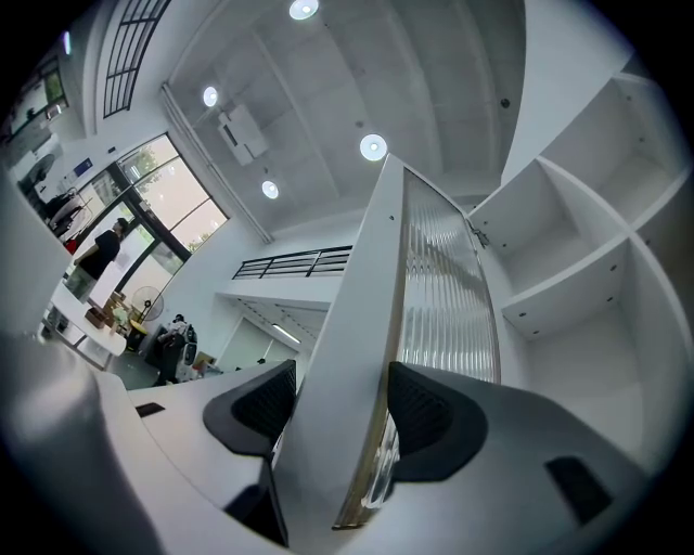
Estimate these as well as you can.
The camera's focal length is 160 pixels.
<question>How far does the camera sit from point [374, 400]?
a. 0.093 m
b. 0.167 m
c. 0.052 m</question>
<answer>a. 0.093 m</answer>
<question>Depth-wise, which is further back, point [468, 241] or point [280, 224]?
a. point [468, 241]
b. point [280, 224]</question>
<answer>b. point [280, 224]</answer>
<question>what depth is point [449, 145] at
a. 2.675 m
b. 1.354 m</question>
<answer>a. 2.675 m</answer>
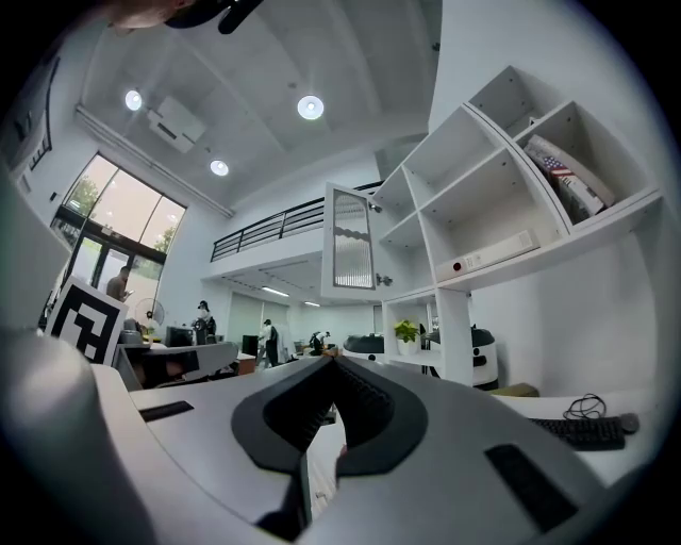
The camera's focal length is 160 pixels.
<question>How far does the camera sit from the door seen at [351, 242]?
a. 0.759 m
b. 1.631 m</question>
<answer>a. 0.759 m</answer>
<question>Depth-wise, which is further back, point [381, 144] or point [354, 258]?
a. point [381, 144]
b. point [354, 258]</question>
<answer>a. point [381, 144]</answer>
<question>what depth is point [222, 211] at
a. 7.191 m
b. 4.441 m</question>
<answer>b. 4.441 m</answer>
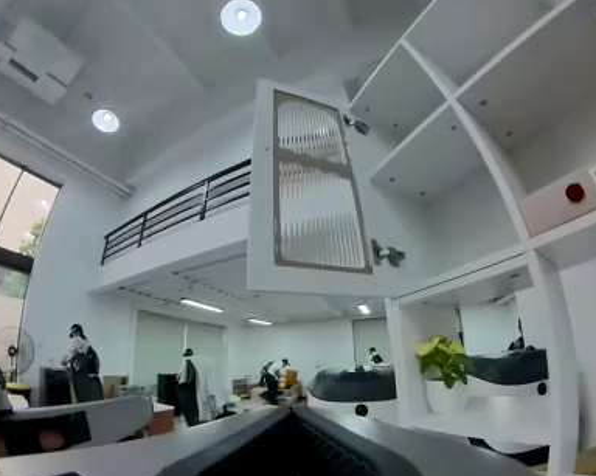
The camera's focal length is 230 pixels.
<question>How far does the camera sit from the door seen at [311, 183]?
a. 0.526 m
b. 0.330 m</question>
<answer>a. 0.526 m</answer>
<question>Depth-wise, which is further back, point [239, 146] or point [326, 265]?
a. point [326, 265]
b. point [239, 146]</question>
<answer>b. point [239, 146]</answer>
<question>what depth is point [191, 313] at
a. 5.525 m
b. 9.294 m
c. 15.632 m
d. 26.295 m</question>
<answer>a. 5.525 m</answer>
